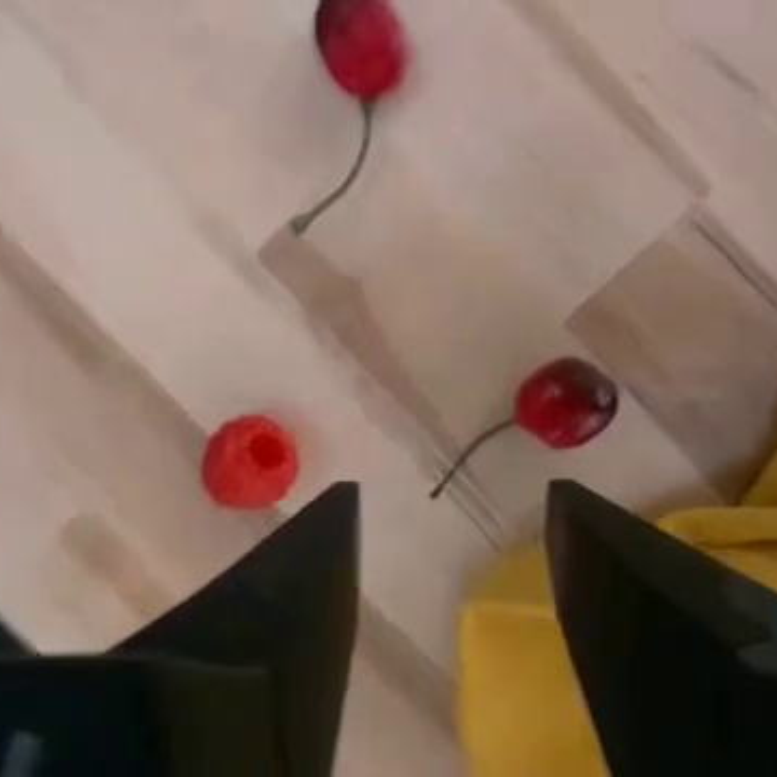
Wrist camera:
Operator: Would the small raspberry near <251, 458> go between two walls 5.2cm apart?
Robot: yes
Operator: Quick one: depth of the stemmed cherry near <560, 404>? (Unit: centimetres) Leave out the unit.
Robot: 15.2
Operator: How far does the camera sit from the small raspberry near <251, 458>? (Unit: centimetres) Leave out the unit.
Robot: 16.7
